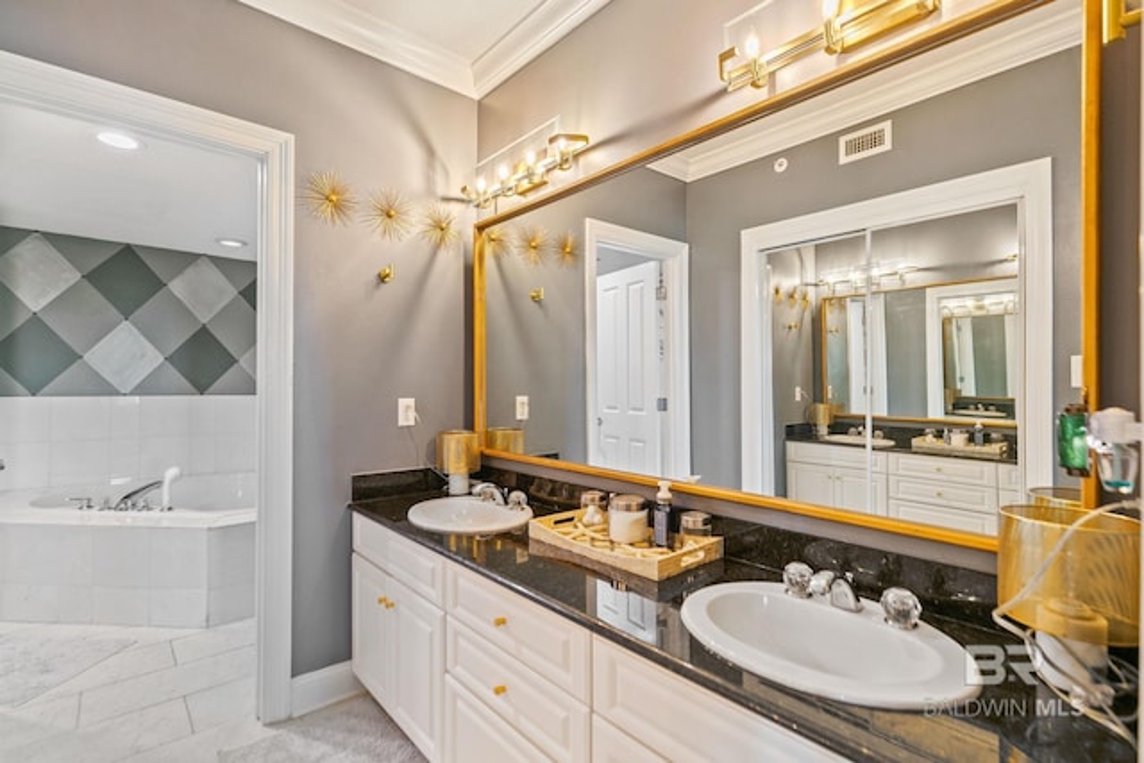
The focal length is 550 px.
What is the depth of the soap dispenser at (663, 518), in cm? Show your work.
Endpoints: (662, 480), (662, 548)
Physical size ≈ 18.2 cm
Size in the image = 548 - 480 = 68 px
Depth = focal length × physical size / size in the image = 550 × 18.2 / 68 = 147.2 cm
